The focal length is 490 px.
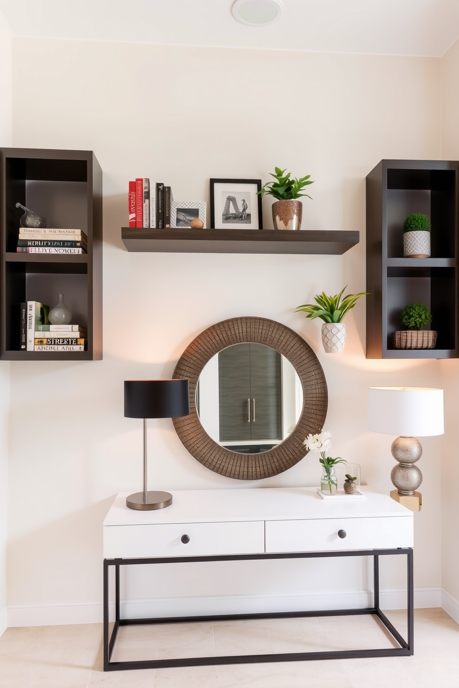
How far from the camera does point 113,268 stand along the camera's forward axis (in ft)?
8.22

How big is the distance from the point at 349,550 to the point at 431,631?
2.32ft

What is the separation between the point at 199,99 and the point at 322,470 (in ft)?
6.70

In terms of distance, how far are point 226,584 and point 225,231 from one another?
1.77 m

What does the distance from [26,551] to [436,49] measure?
3.34m

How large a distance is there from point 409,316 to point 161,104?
167 cm

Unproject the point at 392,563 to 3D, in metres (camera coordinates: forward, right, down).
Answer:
(2.61, 0.87, 1.17)

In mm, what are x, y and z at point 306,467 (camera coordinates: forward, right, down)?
(2578, 405, 650)

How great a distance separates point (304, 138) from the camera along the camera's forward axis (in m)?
2.60

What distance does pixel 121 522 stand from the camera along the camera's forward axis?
2070 millimetres

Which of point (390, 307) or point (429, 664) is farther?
point (390, 307)

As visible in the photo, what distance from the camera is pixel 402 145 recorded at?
104 inches

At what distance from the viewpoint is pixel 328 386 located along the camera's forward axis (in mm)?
2602

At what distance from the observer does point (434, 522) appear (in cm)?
264

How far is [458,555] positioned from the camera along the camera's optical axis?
2486mm

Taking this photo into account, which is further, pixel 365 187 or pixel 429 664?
pixel 365 187

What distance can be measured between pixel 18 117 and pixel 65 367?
1.28 m

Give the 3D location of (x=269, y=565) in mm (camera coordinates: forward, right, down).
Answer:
(2525, 206, 1141)

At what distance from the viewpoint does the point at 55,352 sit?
7.34ft

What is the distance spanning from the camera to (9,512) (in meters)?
2.45
